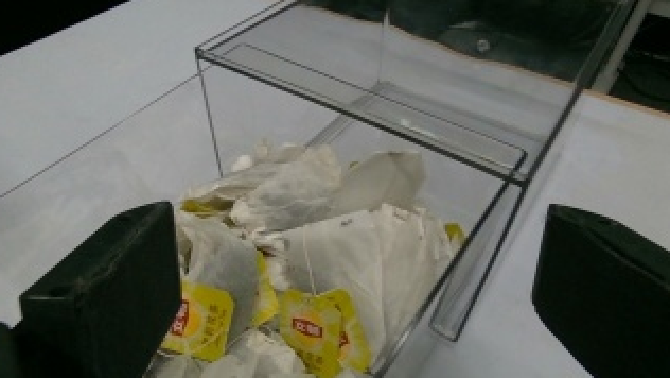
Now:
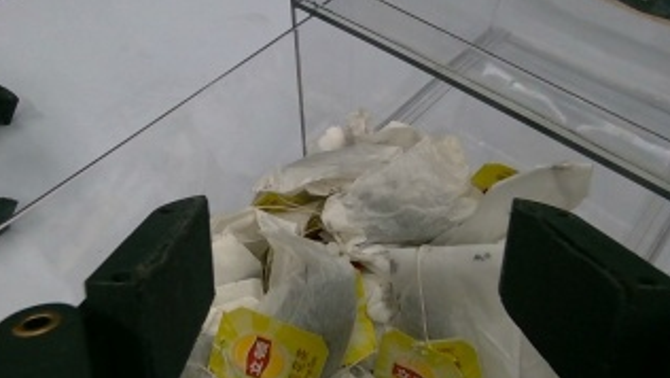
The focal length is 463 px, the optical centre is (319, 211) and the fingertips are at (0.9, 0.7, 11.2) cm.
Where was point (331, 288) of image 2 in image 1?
[233, 255]
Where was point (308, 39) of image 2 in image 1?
[212, 82]
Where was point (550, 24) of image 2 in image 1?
[425, 77]
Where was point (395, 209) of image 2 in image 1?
[287, 203]
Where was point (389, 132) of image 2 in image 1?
[284, 152]
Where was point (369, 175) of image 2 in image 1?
[267, 182]
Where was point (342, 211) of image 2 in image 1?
[246, 209]
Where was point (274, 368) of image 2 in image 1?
[193, 324]
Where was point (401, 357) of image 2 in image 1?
[296, 311]
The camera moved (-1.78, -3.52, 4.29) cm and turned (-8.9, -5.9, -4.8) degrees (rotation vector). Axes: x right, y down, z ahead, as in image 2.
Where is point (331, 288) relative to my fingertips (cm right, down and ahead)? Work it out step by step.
In image 1: (233, 255)
Lens distortion: small
Corrected for the turn = (233, 255) rotated by (8.9, 5.9, 4.8) degrees = (281, 178)
Disparity in y = 178 - 288 = -110 px
Pixels from centre = 178 - 211 = -33 px
Depth = (focal length * move down - pixels from centre * move ahead) / disparity = (463 * (-3.52) - (-33) * 4.29) / (-110) = (-1629.76 - (-141.57)) / (-110) = -1488.19 / (-110) = 13.5 cm
Right of the camera = (x - centre x) * depth / focal length = (331 - 319) * 13.5 / 463 = 0.3 cm
Down from the camera = (y - centre y) * depth / focal length = (288 - 211) * 13.5 / 463 = 2.2 cm
Offset = (right, down, depth) - fingertips = (0.3, 2.2, 13.5) - (0.9, 0.7, 11.2) = (-0.6, 1.5, 2.3) cm
Between the fingers? no
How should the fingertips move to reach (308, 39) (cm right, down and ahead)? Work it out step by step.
In image 1: (212, 82)
Lens distortion: small
Corrected for the turn = (212, 82) rotated by (8.9, 5.9, 4.8) degrees = (271, -4)
Disparity in y = -4 - 39 = -43 px
Pixels from centre = -4 - 211 = -215 px
Depth = (focal length * move down - pixels from centre * move ahead) / disparity = (463 * (-3.52) - (-215) * 4.29) / (-43) = (-1629.76 - (-922.35)) / (-43) = -707.41 / (-43) = 16.5 cm
Right of the camera = (x - centre x) * depth / focal length = (308 - 319) * 16.5 / 463 = -0.4 cm
Down from the camera = (y - centre y) * depth / focal length = (39 - 211) * 16.5 / 463 = -6.1 cm
Offset = (right, down, depth) - fingertips = (-0.4, -6.1, 16.5) - (0.9, 0.7, 11.2) = (-1.3, -6.8, 5.3) cm
Between the fingers? no
